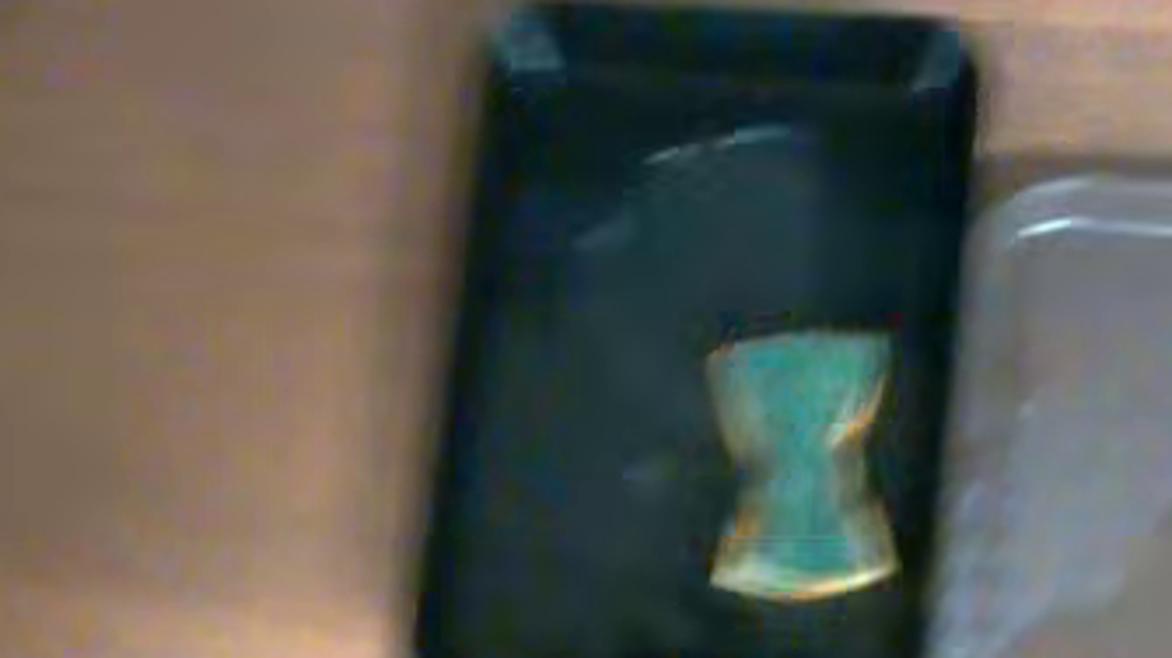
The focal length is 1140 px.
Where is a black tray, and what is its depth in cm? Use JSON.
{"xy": [603, 390], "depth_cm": 44.6}
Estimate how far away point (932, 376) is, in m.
0.426
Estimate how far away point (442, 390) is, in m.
0.457
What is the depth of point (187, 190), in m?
0.482
